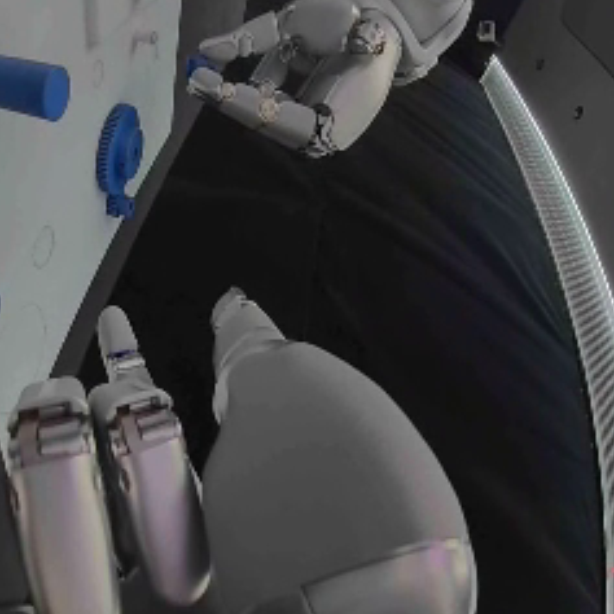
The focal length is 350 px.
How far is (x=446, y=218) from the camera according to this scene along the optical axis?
1.32 m

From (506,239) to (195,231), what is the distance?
135.9cm

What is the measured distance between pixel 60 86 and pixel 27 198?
8.1 cm

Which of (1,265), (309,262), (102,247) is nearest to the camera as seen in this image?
(1,265)

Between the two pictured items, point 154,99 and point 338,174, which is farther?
point 338,174

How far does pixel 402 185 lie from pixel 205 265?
2.659ft

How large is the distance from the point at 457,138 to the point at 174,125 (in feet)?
5.65

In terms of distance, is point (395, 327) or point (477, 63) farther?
point (477, 63)

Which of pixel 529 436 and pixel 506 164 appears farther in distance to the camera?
pixel 506 164

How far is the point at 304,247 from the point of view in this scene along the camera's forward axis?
0.96m

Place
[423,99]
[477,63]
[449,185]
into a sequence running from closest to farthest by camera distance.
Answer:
1. [449,185]
2. [423,99]
3. [477,63]

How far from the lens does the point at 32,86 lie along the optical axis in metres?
0.08

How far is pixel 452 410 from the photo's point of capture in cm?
94.6

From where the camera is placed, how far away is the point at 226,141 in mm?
1020

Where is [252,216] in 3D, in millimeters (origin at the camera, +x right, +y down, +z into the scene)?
(-143, -198, 937)

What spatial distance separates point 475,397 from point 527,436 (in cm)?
26.6

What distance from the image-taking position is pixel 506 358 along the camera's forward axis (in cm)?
114.3

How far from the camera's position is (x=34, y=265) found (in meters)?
0.16

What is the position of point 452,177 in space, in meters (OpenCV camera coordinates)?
(0.657, -0.460, 1.503)

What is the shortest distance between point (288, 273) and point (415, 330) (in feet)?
1.29

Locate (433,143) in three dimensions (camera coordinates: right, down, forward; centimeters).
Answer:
(61.1, -60.8, 157.4)

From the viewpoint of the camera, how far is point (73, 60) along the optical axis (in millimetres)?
149

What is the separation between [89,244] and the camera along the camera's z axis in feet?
0.81
